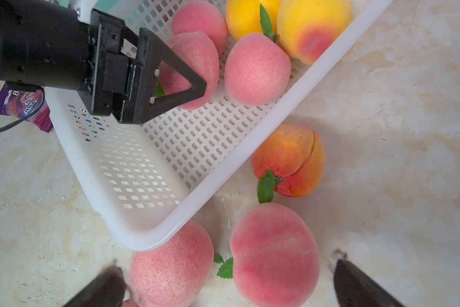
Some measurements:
How far is the speckled peach located at [172, 267] displaced sideways from the gripper fingers in mm? A rough figure will do. Tell me briefly.
Answer: Should be 49 mm left.
Fingertips to the loose peach located at [274, 257], what's the distance in mm? A rough figure will do. Tell me briefly.
Answer: My estimate: 88 mm.
Are the gripper fingertips closer than 200 mm to the orange peach located at [290, 162]?
Answer: yes
